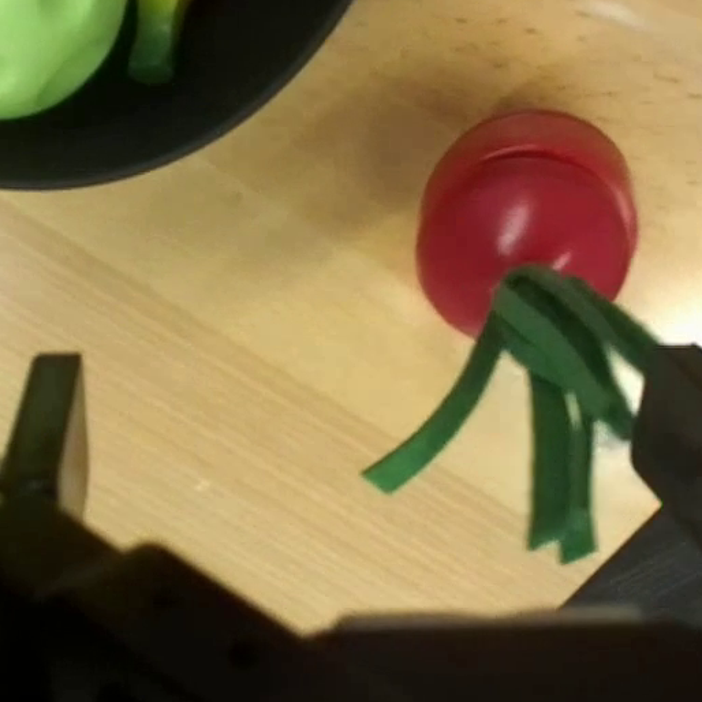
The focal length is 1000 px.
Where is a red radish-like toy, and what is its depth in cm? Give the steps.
Position in the image: (527, 219)
Endpoints: (415, 244), (633, 185)
Size in the image = √((633 − 415)² + (244 − 185)²) = 226 px
Real size ≈ 5.0 cm
Depth = focal length × real size ÷ size in the image = 1000 × 5.0 ÷ 226 = 22.1 cm
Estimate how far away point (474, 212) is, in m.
0.23
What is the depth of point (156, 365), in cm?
30.8
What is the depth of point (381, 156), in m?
0.27
